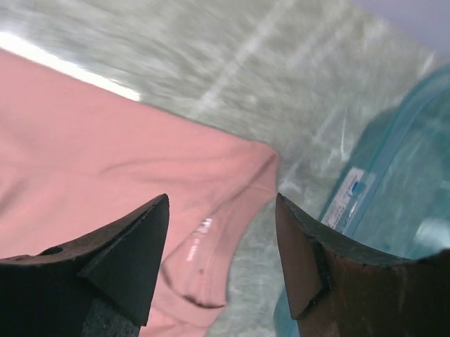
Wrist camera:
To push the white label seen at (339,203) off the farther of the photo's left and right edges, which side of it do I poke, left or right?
right
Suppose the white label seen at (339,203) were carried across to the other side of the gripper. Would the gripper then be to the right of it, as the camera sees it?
yes
